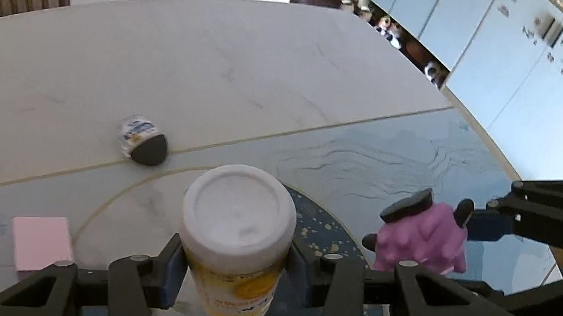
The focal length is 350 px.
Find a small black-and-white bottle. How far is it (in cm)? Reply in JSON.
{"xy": [143, 144], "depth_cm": 28.1}
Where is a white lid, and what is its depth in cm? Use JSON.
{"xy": [237, 243], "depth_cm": 11.3}
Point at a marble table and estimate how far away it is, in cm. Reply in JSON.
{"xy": [147, 73], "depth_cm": 36.1}
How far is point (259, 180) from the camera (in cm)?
12.9
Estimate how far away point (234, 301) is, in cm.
13.5
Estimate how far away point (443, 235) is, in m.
0.14
